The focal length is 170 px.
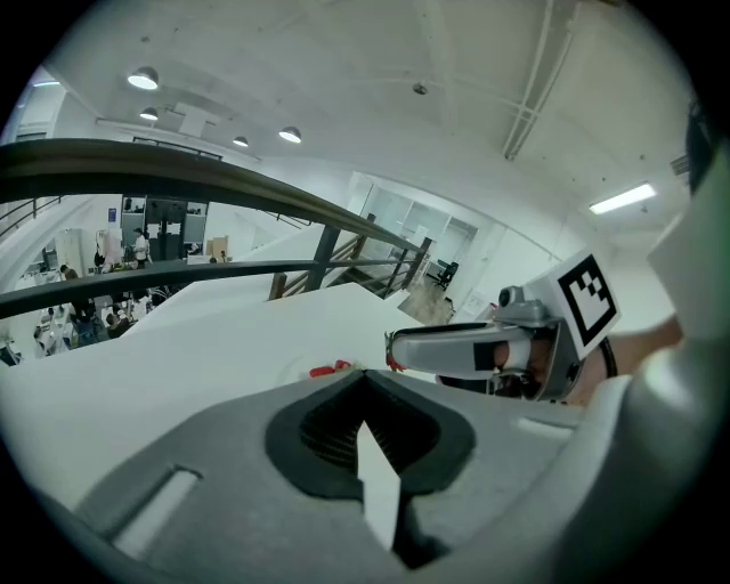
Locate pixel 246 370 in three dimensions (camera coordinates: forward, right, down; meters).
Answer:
(0.199, -0.163, 0.115)

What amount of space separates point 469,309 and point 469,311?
0.131 ft

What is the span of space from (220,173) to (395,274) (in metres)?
1.846

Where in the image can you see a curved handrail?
[171, 161]

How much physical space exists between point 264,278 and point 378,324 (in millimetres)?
2013

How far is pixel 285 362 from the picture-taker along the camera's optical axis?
243 millimetres

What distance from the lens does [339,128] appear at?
330.0 cm

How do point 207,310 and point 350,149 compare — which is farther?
point 350,149

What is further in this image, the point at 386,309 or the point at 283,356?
the point at 386,309

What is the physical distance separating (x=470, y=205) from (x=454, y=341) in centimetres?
347.0

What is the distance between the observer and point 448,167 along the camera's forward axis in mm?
2646

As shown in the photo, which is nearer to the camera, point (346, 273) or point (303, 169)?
point (346, 273)

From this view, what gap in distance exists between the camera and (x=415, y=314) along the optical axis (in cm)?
280.1

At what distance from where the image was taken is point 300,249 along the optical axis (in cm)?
245.1

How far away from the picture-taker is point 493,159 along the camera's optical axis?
2.265 meters

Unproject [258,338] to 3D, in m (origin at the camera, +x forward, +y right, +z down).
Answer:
(0.257, -0.178, 0.085)

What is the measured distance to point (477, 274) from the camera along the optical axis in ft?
10.218

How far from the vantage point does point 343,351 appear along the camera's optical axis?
0.322 meters
